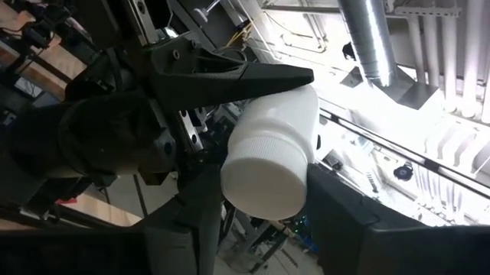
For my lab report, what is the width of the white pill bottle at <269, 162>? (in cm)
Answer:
3.4 cm
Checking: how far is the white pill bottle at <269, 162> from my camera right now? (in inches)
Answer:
3.3 in
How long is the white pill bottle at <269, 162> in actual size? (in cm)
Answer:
5.4 cm
